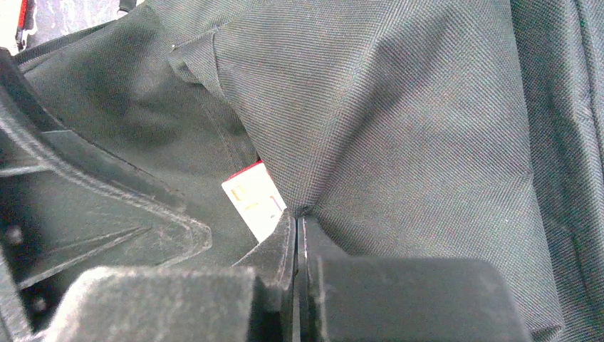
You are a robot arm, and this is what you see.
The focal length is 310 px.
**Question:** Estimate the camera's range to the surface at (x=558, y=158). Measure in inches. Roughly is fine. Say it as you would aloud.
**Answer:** Five inches.

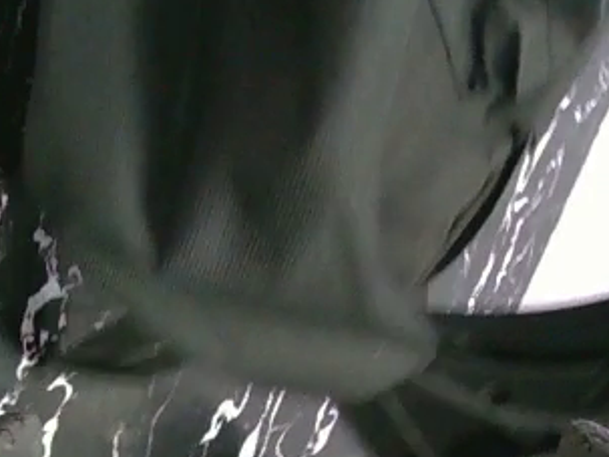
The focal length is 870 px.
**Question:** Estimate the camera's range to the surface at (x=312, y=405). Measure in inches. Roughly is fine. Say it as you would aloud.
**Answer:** Nineteen inches.

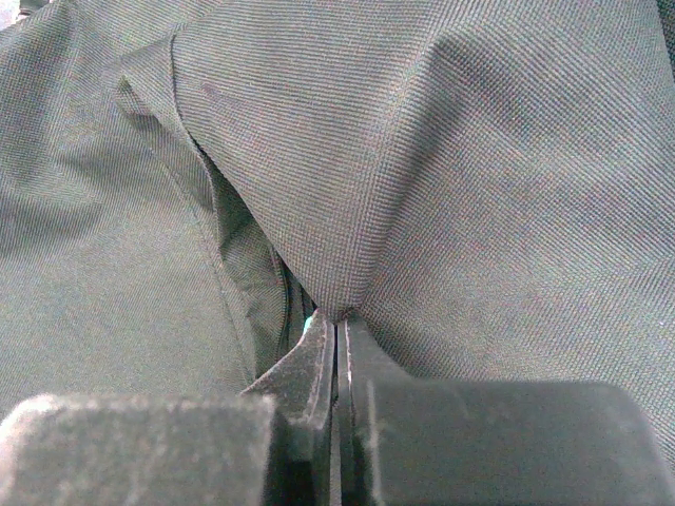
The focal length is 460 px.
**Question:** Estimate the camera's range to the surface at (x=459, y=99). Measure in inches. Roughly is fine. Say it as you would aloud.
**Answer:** Five inches.

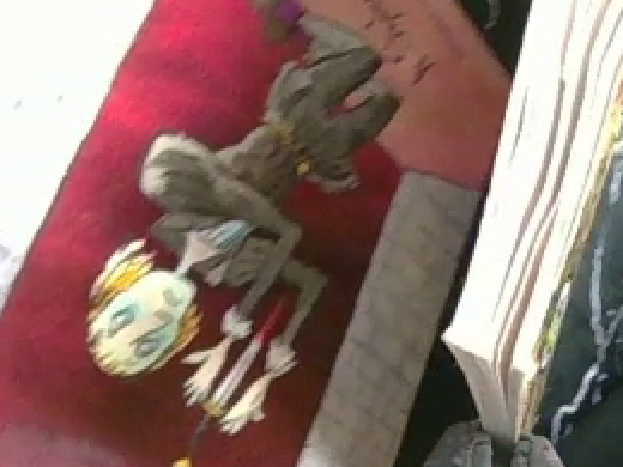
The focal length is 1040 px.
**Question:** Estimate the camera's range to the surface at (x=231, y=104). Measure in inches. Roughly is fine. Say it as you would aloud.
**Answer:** Eight inches.

